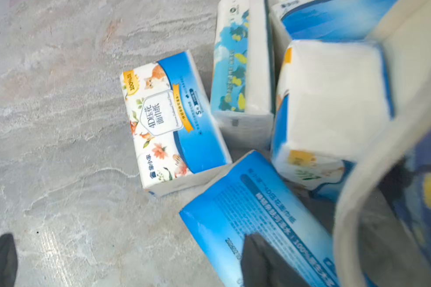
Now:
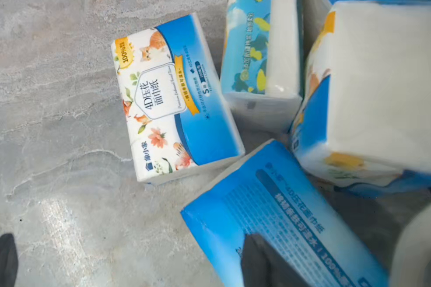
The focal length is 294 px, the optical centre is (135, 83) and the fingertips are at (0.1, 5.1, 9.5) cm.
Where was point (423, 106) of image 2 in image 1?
[355, 114]
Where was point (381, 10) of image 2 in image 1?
[324, 46]
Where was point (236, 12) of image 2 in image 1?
[220, 49]
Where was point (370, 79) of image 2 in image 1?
[317, 96]
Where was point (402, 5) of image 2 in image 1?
[339, 42]
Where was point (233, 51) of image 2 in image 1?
[219, 79]
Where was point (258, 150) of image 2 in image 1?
[242, 159]
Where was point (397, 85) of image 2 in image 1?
[336, 99]
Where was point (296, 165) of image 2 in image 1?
[273, 171]
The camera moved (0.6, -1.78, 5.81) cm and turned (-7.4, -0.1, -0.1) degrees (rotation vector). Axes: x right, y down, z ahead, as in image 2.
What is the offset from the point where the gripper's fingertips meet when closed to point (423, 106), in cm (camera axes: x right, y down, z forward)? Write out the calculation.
Match in image 1: (355, 114)
Lens distortion: small
Corrected for the turn = (355, 114) rotated by (7.4, 0.1, 0.1) degrees = (355, 76)
Disparity in x = 355 − 423 = -68 px
Pixels from centre = 355 − 135 = 220 px
Depth = (focal length × move right − pixels from centre × move ahead) ÷ disparity = (294 × 0.6 − 220 × 5.81) ÷ (-68) = (176.4 − 1278.2) ÷ (-68) = -1101.8 ÷ (-68) = 16.2 cm
Right of the camera = (x − centre x) × depth ÷ focal length = (423 − 135) × 16.2 ÷ 294 = 15.9 cm
Down from the camera = (y − centre y) × depth ÷ focal length = (106 − 83) × 16.2 ÷ 294 = 1.3 cm
Offset = (right, down, depth) − fingertips = (15.9, 1.3, 16.2) − (0.1, 5.1, 9.5) = (15.8, -3.8, 6.7) cm
Would the fingertips close on that exact spot? no
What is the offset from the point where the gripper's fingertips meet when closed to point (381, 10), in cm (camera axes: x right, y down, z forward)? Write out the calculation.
Match in image 1: (324, 46)
Lens distortion: small
Corrected for the turn = (324, 46) rotated by (7.4, 0.1, 0.1) degrees = (330, 7)
Disparity in x = 330 − 381 = -51 px
Pixels from centre = 330 − 135 = 195 px
Depth = (focal length × move right − pixels from centre × move ahead) ÷ disparity = (294 × 0.6 − 195 × 5.81) ÷ (-51) = (176.4 − 1132.95) ÷ (-51) = -956.55 ÷ (-51) = 18.8 cm
Right of the camera ≈ 15.9 cm
Down from the camera ≈ -4.4 cm
Offset = (right, down, depth) − fingertips = (15.9, -4.4, 18.8) − (0.1, 5.1, 9.5) = (15.8, -9.5, 9.3) cm
Would the fingertips close on that exact spot? no
